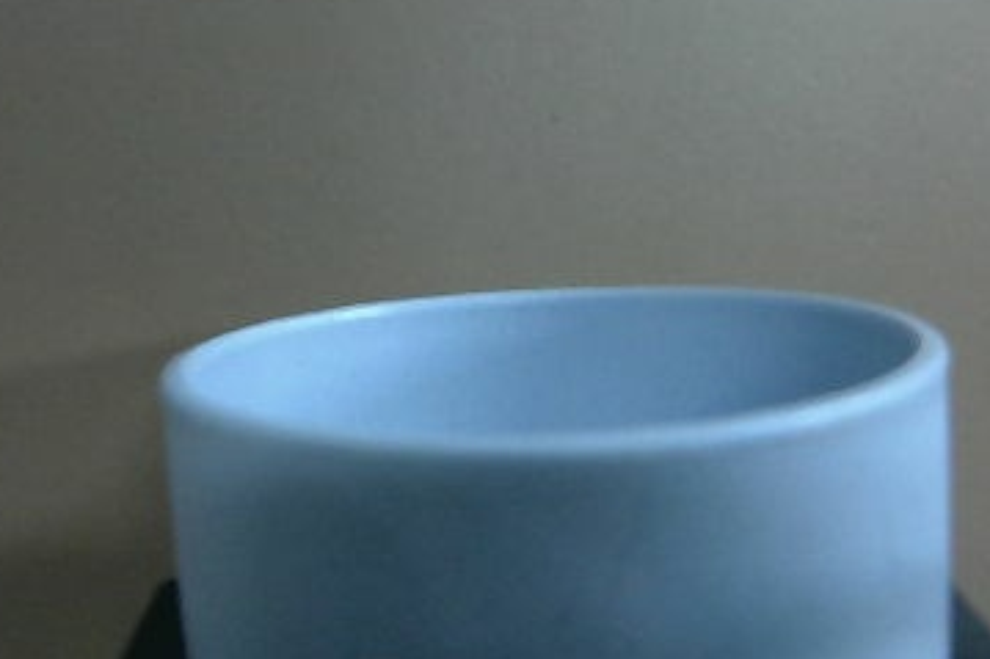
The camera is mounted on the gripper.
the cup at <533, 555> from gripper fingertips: 6.6 cm
